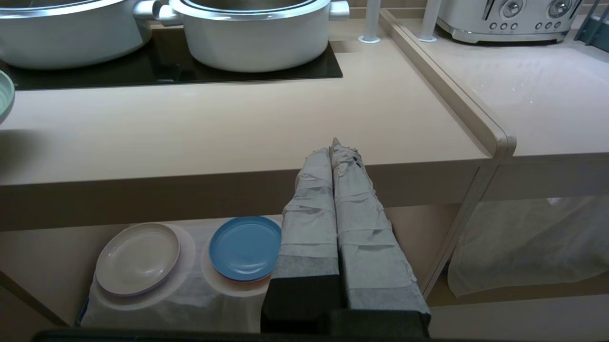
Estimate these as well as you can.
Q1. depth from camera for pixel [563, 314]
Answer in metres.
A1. It's roughly 0.821 metres from the lens.

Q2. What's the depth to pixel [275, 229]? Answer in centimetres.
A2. Maybe 81.3 centimetres.

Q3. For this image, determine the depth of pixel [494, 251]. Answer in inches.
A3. Its depth is about 29.5 inches.

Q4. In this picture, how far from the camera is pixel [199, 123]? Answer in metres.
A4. The depth is 0.476 metres.

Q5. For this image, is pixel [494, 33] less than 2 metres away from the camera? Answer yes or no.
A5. yes

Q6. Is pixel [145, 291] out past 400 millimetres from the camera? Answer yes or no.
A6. yes

